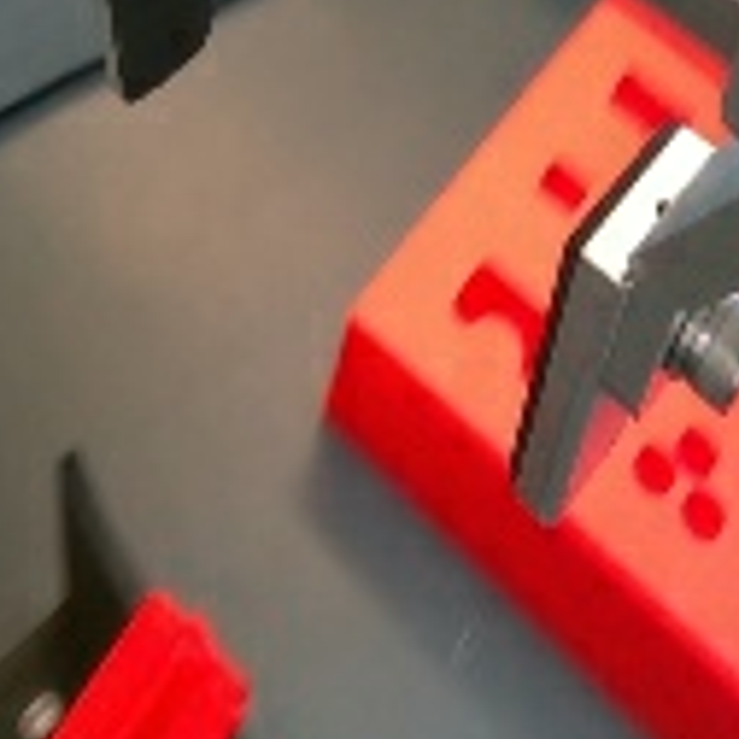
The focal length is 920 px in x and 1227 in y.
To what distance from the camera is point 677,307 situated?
0.101 m

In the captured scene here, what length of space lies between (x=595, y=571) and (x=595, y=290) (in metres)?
0.229

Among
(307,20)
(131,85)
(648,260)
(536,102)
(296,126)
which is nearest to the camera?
(648,260)

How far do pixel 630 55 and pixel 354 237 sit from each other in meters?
0.150

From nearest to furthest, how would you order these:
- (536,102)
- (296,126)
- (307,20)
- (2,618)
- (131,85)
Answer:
(131,85), (2,618), (536,102), (296,126), (307,20)

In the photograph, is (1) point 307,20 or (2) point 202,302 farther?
(1) point 307,20

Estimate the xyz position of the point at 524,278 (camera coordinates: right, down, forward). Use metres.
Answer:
(0.060, -0.026, 0.365)

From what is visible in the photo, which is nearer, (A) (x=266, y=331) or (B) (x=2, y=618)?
(B) (x=2, y=618)

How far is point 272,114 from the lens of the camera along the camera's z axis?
1.463 feet

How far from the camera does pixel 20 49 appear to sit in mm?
401

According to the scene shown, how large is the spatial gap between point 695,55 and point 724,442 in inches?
7.15

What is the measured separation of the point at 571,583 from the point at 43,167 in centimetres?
25.7

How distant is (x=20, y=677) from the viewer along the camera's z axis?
0.287 metres

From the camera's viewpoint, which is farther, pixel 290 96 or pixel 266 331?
pixel 290 96

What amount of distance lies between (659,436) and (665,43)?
0.186 metres

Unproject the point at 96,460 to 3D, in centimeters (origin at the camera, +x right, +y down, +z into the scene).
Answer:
(-10.3, 2.6, 33.7)

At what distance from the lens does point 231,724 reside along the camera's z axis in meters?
0.222

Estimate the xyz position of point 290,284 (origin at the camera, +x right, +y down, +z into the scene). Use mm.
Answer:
(-35, -28, 400)

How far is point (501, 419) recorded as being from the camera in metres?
0.329

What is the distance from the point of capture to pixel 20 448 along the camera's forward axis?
33.1cm

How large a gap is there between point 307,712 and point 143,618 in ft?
0.329

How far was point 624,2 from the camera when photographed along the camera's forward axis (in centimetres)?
47.6

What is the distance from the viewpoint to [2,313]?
35.6 centimetres
